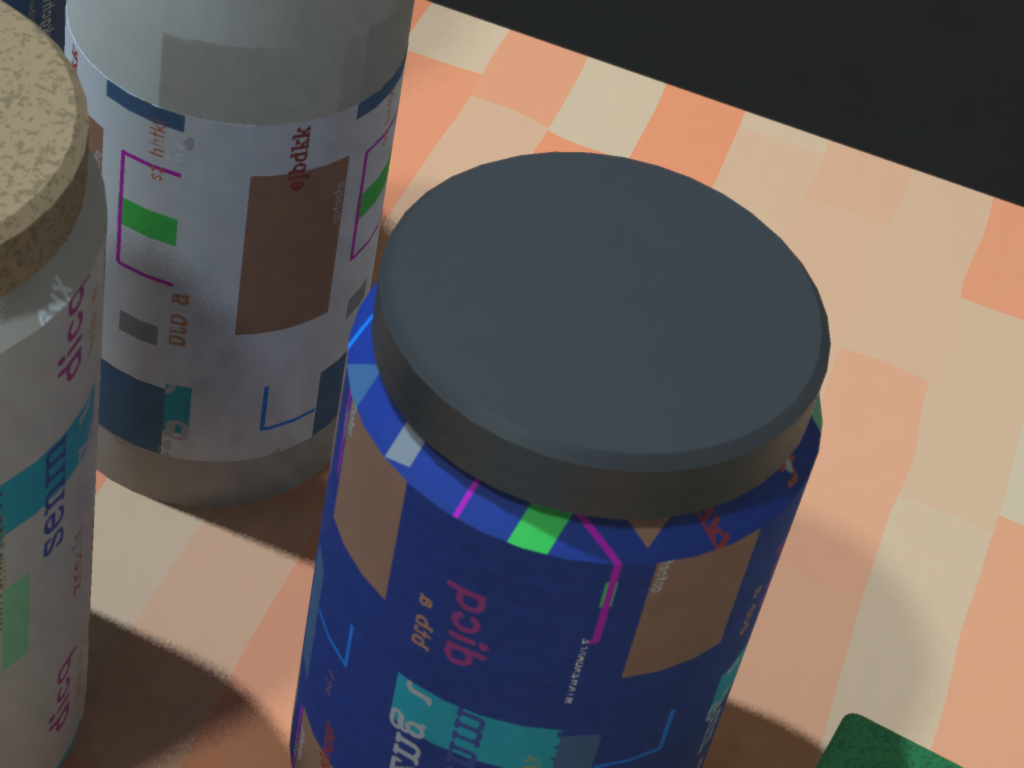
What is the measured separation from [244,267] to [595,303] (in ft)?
0.352

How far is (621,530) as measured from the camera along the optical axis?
0.360m

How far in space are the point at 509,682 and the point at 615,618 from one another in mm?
24

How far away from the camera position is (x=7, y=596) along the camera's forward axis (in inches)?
15.28

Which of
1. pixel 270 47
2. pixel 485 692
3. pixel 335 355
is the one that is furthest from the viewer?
pixel 335 355

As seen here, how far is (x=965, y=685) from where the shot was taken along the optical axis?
50.4cm

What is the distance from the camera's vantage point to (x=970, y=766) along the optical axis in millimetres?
488

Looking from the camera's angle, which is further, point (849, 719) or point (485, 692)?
point (849, 719)

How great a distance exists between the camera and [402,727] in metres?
0.402

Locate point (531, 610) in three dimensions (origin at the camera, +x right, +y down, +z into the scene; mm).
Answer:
(3, 36, 369)

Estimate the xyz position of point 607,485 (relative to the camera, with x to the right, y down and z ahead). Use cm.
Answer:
(1.5, 1.6, 35.2)

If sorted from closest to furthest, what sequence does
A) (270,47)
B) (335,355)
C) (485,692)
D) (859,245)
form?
(485,692) → (270,47) → (335,355) → (859,245)

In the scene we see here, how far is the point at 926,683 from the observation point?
0.503 meters

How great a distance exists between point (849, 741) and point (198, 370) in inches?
5.98

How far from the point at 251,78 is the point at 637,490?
0.120 meters

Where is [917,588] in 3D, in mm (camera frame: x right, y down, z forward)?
(92, 46, 522)

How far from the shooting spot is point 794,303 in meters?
0.379

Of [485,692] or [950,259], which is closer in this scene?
[485,692]

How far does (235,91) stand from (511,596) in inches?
4.57

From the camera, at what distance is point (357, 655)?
40.2 centimetres

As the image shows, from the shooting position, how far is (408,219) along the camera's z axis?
37.9cm

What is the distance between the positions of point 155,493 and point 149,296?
5.8 centimetres
